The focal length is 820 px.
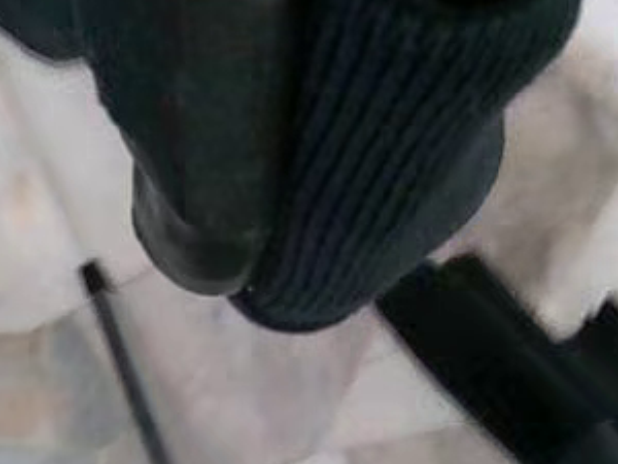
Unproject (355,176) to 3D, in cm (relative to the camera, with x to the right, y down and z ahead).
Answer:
(0.4, -0.4, 6.8)

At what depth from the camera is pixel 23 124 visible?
0.736 metres

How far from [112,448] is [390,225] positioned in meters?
0.893

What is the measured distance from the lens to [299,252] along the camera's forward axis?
0.250ft

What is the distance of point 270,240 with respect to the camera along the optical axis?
0.076 meters

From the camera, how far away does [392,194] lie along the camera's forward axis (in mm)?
69

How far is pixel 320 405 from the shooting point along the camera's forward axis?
93.0cm

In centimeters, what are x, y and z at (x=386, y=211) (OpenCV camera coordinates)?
(0.6, -0.2, 7.0)

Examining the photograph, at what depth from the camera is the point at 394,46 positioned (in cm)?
6.9

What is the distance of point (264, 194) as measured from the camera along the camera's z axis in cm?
7.1

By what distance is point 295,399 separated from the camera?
91.6 centimetres

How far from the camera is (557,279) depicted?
0.894 metres

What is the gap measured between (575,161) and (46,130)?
1.684 ft

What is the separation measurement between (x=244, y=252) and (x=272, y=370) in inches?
32.61

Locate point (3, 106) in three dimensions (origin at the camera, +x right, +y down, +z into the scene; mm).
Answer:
(-271, -111, 725)
